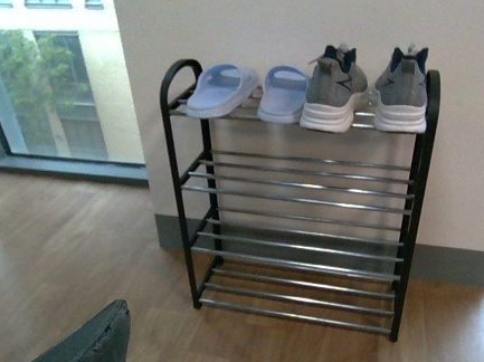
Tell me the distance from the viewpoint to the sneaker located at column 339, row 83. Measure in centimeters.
74.8 centimeters
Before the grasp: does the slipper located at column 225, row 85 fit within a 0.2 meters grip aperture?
yes
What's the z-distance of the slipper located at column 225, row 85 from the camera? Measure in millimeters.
863 millimeters
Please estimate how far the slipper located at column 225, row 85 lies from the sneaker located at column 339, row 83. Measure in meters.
0.237 meters
